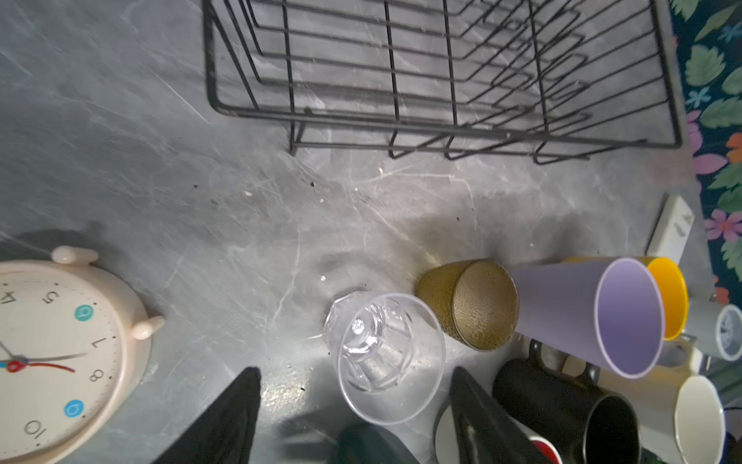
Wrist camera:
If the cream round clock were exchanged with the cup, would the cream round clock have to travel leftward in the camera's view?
no

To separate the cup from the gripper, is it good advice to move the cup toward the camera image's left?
no

